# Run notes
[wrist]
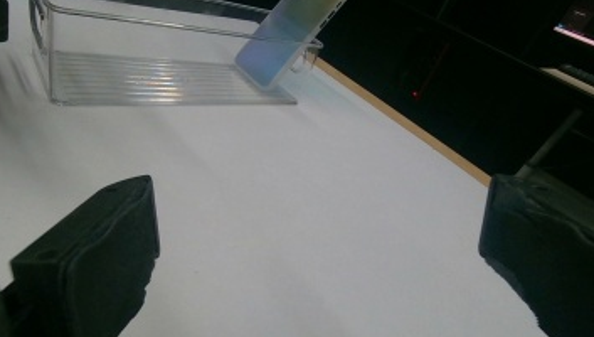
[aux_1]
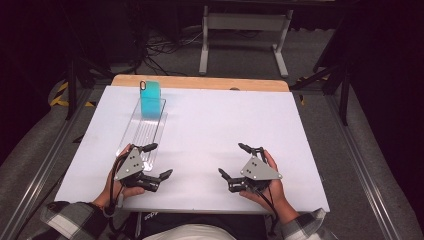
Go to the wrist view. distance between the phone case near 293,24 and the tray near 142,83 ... 0.181 m
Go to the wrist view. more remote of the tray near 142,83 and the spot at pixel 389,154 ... the spot at pixel 389,154
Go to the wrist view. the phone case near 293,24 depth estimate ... 0.412 m
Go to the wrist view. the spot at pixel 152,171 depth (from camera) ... 0.249 m
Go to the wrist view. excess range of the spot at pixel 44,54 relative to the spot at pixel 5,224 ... 0.091 m
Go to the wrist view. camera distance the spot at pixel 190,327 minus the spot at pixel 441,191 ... -0.211 m
